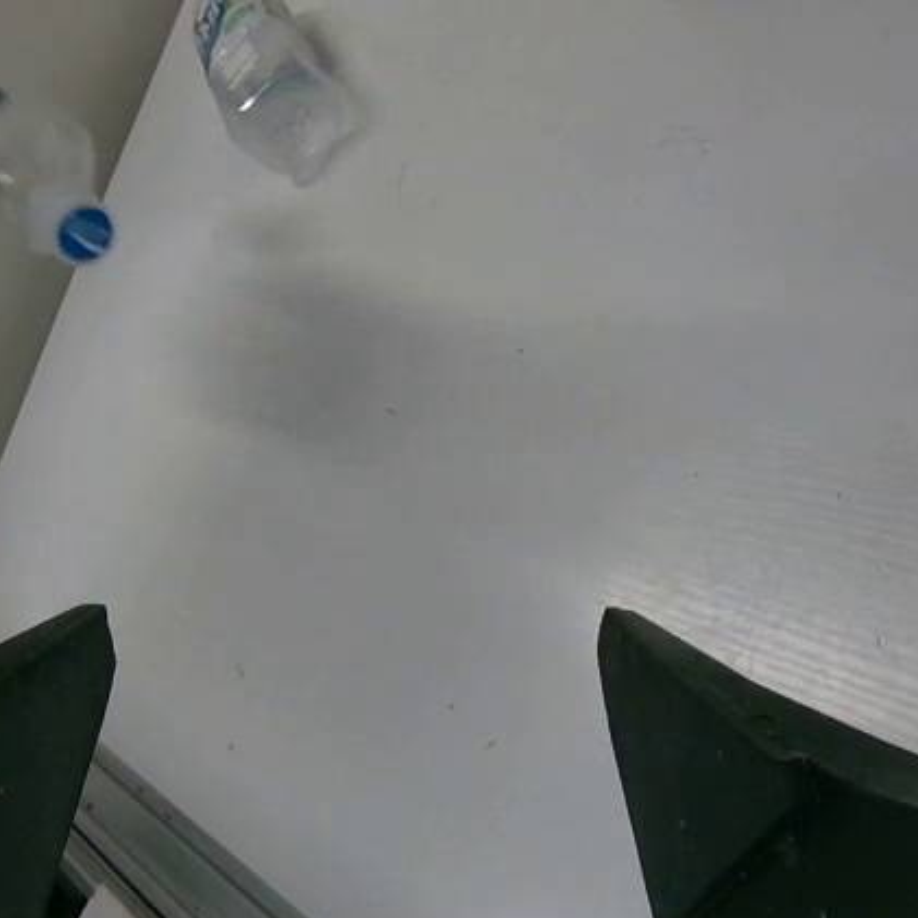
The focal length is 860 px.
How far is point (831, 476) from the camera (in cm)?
29.6
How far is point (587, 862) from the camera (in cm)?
31.3
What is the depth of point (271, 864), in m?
0.411
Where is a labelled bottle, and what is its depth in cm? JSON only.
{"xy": [262, 66], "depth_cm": 53.2}
